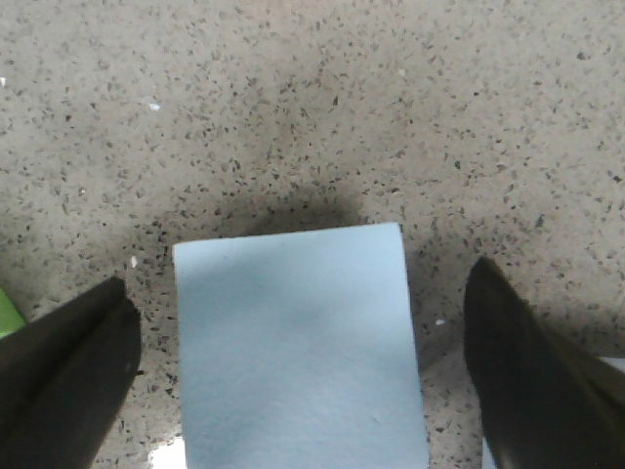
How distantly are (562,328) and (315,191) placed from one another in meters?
0.10

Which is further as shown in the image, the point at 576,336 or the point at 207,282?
the point at 576,336

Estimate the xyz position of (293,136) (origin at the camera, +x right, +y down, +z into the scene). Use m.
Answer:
(-0.008, -0.030, 0.185)

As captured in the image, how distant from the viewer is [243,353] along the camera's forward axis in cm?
11.5

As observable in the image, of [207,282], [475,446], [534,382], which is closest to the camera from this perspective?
[534,382]

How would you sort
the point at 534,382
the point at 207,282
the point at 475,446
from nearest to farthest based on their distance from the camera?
the point at 534,382, the point at 207,282, the point at 475,446

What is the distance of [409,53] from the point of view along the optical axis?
19.0cm

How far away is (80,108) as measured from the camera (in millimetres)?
185

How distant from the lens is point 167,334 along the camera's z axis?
17.4cm

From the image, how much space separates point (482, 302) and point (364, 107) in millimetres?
109

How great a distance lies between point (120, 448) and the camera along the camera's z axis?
0.17 meters

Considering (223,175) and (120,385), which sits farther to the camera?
(223,175)

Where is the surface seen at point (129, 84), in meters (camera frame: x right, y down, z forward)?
(-0.071, -0.050, 0.187)

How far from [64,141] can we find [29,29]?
48mm

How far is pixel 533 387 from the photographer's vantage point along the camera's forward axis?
7.8cm

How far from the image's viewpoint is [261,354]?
0.378 feet

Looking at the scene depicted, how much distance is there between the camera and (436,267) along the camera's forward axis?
0.18 meters

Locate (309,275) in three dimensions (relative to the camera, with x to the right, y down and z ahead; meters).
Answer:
(-0.001, 0.015, 0.118)

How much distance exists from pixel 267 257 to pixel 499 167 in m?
0.11

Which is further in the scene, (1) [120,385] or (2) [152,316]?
(2) [152,316]

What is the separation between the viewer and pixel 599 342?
0.578 feet

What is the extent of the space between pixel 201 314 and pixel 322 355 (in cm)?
3.1
